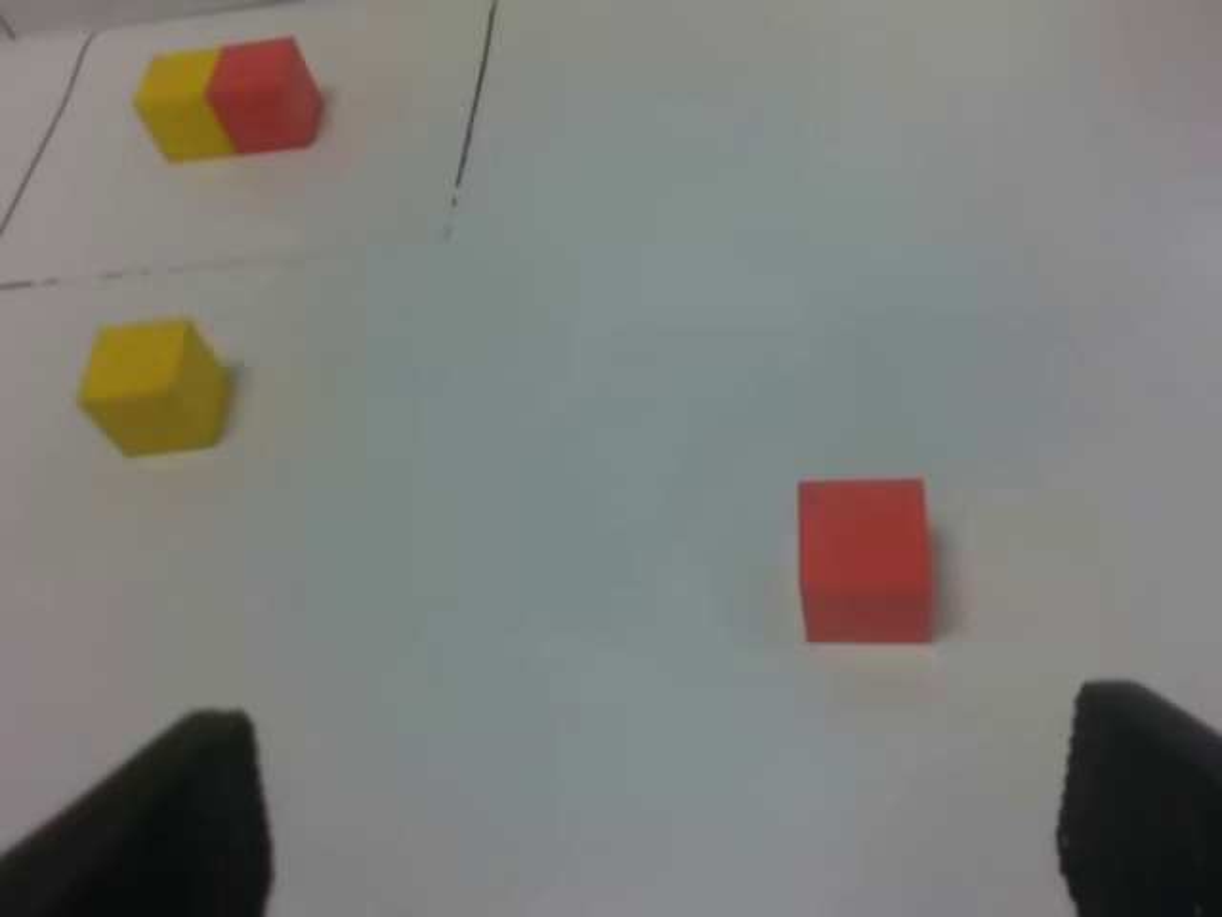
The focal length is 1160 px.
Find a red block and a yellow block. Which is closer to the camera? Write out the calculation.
Red block: pixel (863, 558), depth ≈ 36.3 cm
Yellow block: pixel (155, 388), depth ≈ 45.9 cm
Comparison: 36.3 < 45.9
Closer to the camera: red block
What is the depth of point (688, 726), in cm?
37.6
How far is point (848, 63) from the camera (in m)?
0.580
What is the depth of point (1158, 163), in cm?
50.3
